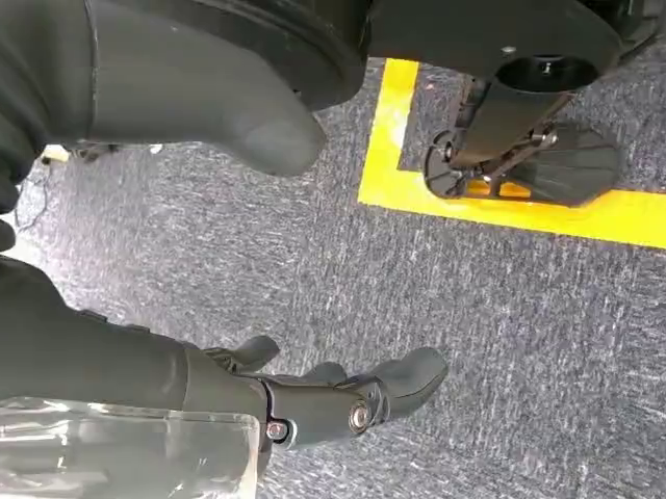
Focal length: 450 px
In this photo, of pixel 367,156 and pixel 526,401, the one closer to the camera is pixel 526,401.
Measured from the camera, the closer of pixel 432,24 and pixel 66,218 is pixel 432,24.
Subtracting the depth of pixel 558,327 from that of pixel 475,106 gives -27.1 centimetres.
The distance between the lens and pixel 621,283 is 59.8 centimetres.
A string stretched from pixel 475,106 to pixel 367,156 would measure 48.8 centimetres.
